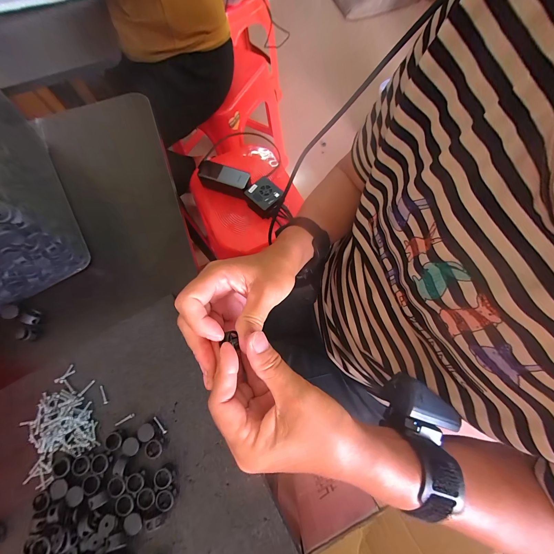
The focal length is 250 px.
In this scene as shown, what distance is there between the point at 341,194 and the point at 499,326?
226 millimetres

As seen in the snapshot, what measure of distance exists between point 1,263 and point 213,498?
0.305 m

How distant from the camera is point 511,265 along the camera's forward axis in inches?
6.94

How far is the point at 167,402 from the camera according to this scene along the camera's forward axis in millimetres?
268

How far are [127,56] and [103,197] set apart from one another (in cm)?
50.2

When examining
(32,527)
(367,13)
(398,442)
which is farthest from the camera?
(367,13)

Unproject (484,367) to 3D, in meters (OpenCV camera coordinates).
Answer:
(0.164, 0.072, 0.200)

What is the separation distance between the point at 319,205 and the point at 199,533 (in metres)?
0.382

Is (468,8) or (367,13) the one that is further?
(367,13)

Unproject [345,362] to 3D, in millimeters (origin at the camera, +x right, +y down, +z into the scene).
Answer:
(101, 126, 373)

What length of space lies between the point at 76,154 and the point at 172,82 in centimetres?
35.7

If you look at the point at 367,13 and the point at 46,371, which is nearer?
the point at 46,371

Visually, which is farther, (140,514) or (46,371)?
(46,371)

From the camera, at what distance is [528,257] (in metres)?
0.170

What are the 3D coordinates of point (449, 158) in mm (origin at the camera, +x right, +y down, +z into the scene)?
(134, -93, 197)

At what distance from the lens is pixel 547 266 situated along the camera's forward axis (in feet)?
0.531

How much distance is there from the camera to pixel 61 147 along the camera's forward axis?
1.249 ft

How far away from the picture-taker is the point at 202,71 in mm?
644

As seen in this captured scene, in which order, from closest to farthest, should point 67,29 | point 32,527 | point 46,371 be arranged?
1. point 32,527
2. point 46,371
3. point 67,29

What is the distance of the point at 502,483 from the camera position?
21.2 centimetres

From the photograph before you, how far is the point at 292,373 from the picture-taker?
18.3 cm

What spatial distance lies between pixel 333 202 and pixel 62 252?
0.329 metres

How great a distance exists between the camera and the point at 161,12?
0.539 metres
